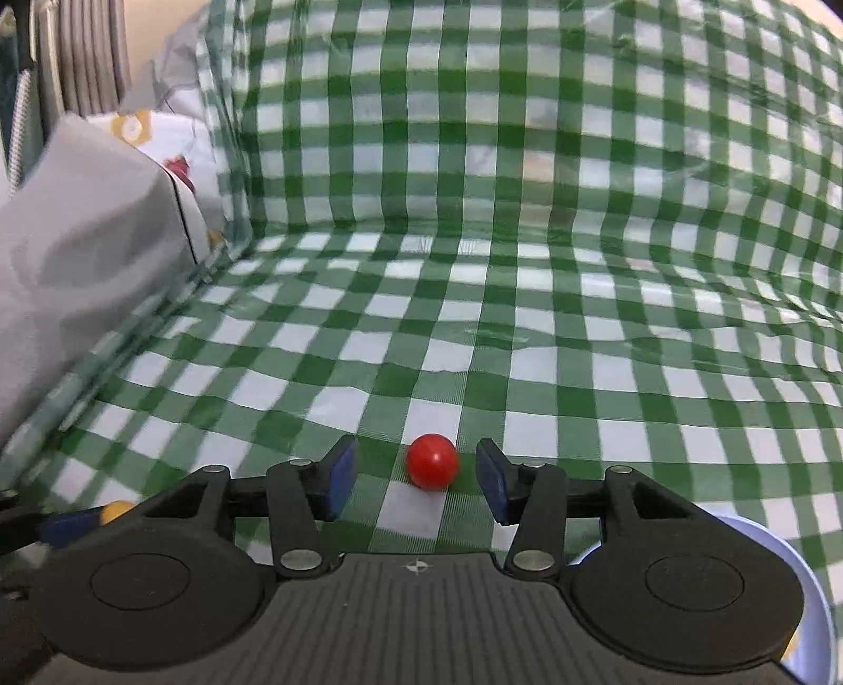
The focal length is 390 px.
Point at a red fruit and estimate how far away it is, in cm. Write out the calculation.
Position in the image: (431, 461)
Edge pixels: (432, 433), (432, 490)
Apparent size = 490 − 433 = 57 px
Physical size ≈ 3.1 cm
Depth = focal length × physical size / apparent size = 390 × 3.1 / 57 = 21.2 cm
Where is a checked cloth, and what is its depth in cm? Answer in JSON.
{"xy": [527, 158], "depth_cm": 36.7}
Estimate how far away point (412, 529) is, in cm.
19.3
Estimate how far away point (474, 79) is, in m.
0.328
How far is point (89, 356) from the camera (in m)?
0.245
